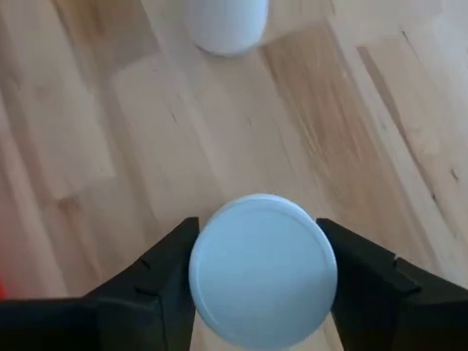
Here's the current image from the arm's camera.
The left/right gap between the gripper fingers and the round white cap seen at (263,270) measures 0.3 cm to the left.
